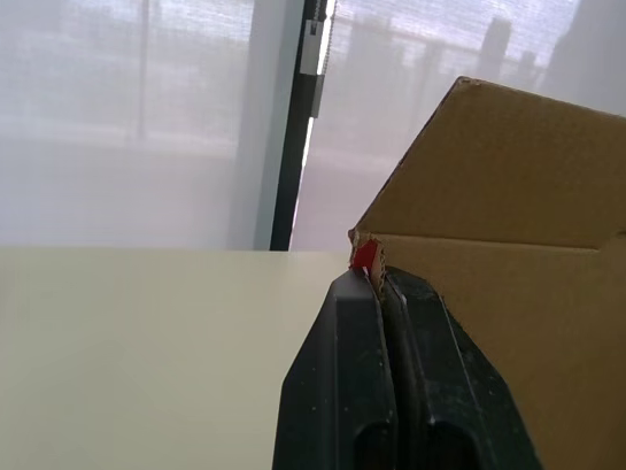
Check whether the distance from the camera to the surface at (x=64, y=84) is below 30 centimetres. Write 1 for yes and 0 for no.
0

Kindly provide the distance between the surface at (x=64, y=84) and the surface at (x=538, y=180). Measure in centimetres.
About 65.8 centimetres

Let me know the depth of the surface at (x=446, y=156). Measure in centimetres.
About 9.4 centimetres

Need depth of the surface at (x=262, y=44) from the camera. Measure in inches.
About 26.8 inches

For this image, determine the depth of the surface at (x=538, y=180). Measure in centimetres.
About 10.4 centimetres

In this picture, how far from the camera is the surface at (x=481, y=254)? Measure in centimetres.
About 11.2 centimetres

